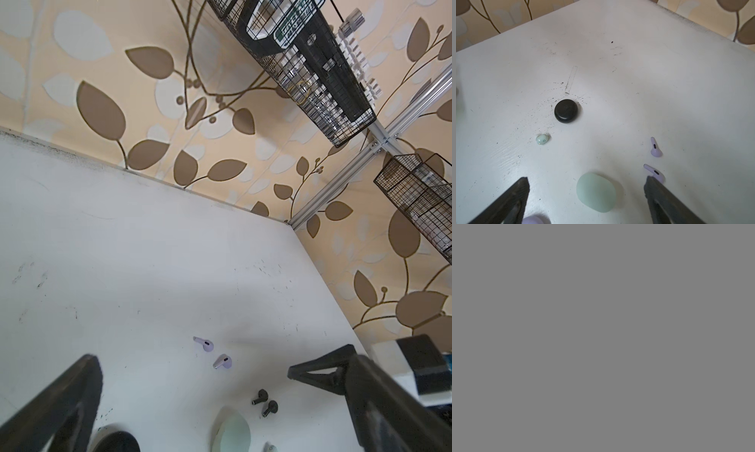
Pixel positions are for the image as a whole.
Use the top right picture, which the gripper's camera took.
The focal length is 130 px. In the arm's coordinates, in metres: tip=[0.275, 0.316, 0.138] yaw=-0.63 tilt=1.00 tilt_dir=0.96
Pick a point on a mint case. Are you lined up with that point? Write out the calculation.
Mint case: pixel (595, 191)
Where the gripper would land if lowered straight down: (589, 187)
Error right in the image ~ 0.010 m
Error up in the image ~ -0.005 m
Image right, in the arm's axes = (cos(yaw), sin(yaw)) = (cos(-0.63), sin(-0.63)) = (0.808, -0.589)
Image up, in the arm's axes = (-sin(yaw), cos(yaw)) = (0.589, 0.808)
Move = error right * image right + error up * image up = 0.010 * (0.808, -0.589) + (-0.005) * (0.589, 0.808) = (0.005, -0.010) m
New position = tip + move = (0.275, 0.316) + (0.005, -0.010) = (0.280, 0.306) m
Distance to move = sqrt(0.005**2 + (-0.010)**2) = 0.011 m
Lined up (within 0.02 m)? 0.011 < 0.02, so yes
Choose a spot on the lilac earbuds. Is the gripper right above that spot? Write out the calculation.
Lilac earbuds: pixel (656, 148)
Where the gripper would land if lowered straight down: (589, 187)
Error right in the image ~ 0.115 m
Error up in the image ~ 0.053 m
Image right, in the arm's axes = (cos(yaw), sin(yaw)) = (cos(-0.63), sin(-0.63)) = (0.808, -0.589)
Image up, in the arm's axes = (-sin(yaw), cos(yaw)) = (0.589, 0.808)
Move = error right * image right + error up * image up = 0.115 * (0.808, -0.589) + 0.053 * (0.589, 0.808) = (0.124, -0.025) m
New position = tip + move = (0.275, 0.316) + (0.124, -0.025) = (0.399, 0.291) m
Distance to move = sqrt(0.124**2 + (-0.025)**2) = 0.126 m
Lined up (within 0.02 m)? 0.126 >= 0.02, so no
